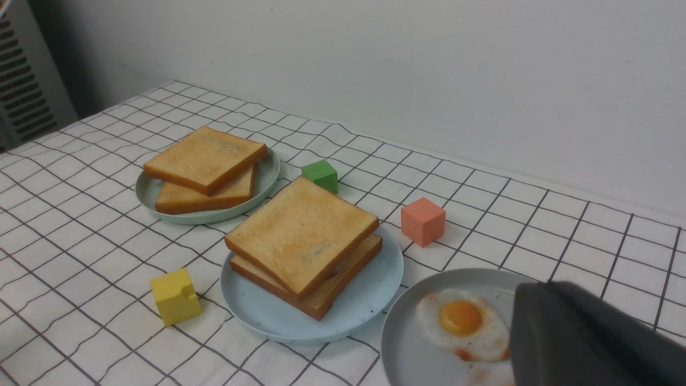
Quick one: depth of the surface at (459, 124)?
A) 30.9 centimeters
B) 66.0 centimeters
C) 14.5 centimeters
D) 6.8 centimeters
B
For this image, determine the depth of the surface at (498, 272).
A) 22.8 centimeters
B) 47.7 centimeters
B
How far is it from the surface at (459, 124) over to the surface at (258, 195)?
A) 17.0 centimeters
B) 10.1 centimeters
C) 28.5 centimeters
C
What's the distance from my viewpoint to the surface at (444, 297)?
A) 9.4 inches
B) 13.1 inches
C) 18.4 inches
C
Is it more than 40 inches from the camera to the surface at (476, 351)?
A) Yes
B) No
B
